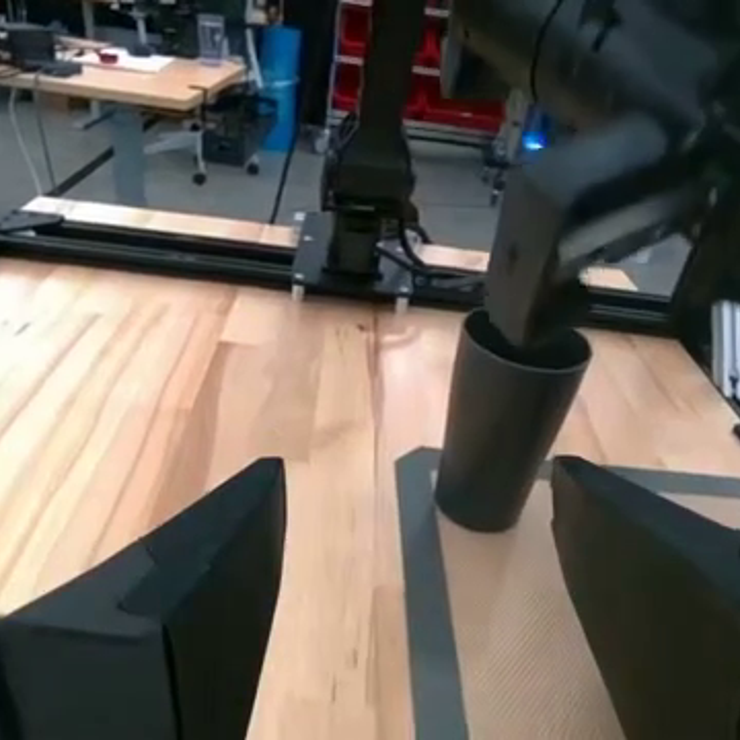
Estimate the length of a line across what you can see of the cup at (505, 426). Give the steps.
Physical size ≈ 6.4 cm
Edge pixels: (448, 412), (554, 438)
Apparent size = √((554 − 448)² + (438 − 412)²) = 109 px
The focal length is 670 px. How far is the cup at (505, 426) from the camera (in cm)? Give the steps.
Depth = focal length × physical size / apparent size = 670 × 6.4 / 109 = 39.3 cm
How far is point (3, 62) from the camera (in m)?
1.706
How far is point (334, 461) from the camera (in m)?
0.476
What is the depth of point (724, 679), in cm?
6.4
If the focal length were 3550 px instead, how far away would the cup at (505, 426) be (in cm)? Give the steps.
Depth = focal length × physical size / apparent size = 3550 × 6.4 / 109 = 208.4 cm
